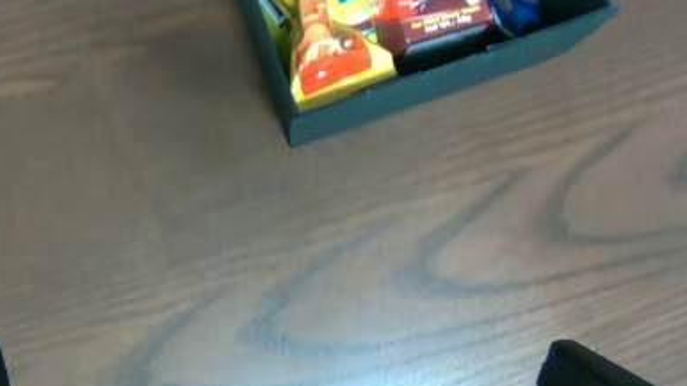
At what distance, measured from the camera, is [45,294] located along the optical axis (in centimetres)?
37.5

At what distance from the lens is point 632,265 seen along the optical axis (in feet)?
1.350

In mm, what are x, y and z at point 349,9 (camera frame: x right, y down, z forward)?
(3, -120, 377)

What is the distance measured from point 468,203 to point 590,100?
113 mm

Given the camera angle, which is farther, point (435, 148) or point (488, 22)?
point (435, 148)

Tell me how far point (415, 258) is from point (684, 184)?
189mm

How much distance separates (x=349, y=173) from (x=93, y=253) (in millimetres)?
185

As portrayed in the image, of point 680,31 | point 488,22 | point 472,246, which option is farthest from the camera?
point 680,31

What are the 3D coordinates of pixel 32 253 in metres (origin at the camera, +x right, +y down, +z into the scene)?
(-0.215, 0.042, 0.377)

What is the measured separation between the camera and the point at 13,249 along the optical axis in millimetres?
376

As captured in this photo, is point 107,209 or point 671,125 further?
point 671,125

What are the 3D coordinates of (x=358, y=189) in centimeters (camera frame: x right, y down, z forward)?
(0.9, -0.3, 40.2)

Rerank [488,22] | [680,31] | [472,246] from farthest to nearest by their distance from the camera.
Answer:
[680,31]
[472,246]
[488,22]

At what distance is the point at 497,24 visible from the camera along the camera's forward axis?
381 millimetres

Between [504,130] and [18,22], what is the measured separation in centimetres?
36.1

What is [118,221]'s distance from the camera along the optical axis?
385 millimetres

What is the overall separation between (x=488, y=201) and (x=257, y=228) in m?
0.158

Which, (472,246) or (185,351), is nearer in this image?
(185,351)

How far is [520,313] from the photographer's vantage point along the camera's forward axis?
0.401m

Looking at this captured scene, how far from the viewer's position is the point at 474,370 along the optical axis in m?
0.394

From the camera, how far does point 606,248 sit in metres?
0.412

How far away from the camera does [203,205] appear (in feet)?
1.286

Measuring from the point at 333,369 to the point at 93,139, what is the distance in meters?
0.228
